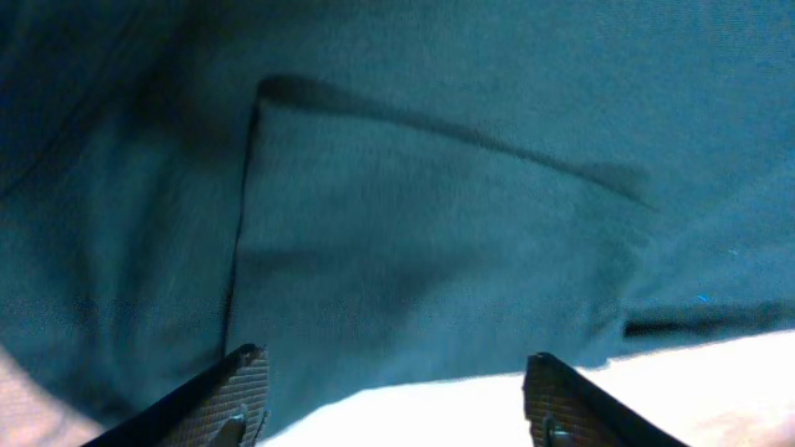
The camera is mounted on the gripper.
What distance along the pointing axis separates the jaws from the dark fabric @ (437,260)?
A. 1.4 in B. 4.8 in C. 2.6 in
C.
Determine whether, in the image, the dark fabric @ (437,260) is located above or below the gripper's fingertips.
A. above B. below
A.
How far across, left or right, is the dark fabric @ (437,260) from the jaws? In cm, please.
Right: 1.6 cm
